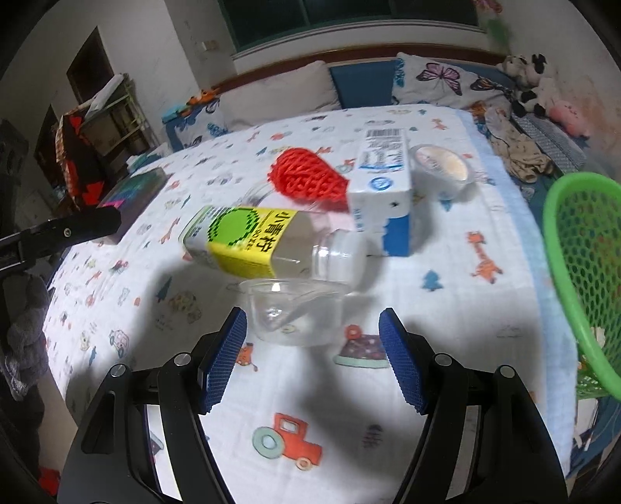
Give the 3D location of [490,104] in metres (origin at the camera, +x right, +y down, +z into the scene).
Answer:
(0.783, -0.648, 0.685)

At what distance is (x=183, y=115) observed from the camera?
1.223m

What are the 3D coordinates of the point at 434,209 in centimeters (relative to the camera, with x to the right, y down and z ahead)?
(11.4, -3.8, 20.4)

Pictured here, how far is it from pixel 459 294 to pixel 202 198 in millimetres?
352

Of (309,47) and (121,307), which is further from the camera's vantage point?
(309,47)

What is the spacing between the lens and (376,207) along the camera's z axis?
0.485 feet

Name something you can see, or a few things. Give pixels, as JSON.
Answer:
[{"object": "green basket", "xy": [582, 271]}, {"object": "clear plastic cup", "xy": [297, 310]}]

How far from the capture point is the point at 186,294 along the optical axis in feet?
0.691

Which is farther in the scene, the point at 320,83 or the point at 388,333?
the point at 320,83

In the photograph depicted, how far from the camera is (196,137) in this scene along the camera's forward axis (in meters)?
1.203

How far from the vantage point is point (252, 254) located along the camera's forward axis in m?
0.161

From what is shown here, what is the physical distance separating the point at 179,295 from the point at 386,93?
117.7cm

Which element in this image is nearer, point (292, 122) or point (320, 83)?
point (292, 122)

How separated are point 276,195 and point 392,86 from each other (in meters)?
1.031

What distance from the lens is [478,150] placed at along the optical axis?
0.253 m

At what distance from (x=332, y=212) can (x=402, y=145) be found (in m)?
0.095

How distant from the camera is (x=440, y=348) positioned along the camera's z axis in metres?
0.126

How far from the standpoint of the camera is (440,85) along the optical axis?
2.438 ft
